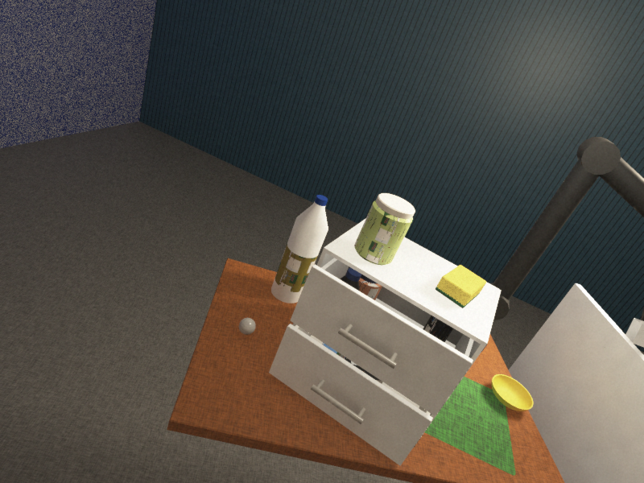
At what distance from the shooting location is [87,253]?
2.495m

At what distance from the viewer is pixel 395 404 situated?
827 millimetres

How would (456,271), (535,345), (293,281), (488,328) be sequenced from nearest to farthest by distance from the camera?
(488,328) < (456,271) < (293,281) < (535,345)

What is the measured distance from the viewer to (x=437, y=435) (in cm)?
98.1

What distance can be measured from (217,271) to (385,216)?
82.42 inches

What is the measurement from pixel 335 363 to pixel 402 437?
189 mm

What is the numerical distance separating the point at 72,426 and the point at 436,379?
1.518 metres

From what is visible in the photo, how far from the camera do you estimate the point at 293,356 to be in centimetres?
90.8

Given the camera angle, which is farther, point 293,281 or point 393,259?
point 293,281

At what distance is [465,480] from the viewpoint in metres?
0.902

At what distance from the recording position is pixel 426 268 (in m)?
0.956

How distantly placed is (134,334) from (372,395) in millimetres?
1635

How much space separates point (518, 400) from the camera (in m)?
1.175

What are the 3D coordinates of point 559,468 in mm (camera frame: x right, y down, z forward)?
(656, 625, 1203)

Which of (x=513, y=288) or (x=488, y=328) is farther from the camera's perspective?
(x=513, y=288)

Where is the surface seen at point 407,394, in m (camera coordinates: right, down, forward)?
(0.160, 0.284, 0.812)

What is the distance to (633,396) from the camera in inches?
41.68
